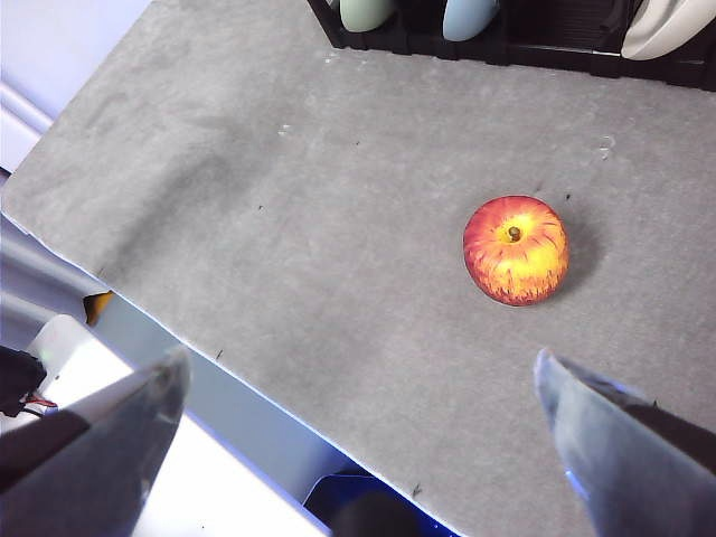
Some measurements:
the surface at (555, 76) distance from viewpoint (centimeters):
45
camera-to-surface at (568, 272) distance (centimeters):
37
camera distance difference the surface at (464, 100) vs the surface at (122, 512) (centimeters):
38
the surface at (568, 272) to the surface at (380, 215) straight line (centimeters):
17
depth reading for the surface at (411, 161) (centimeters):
48
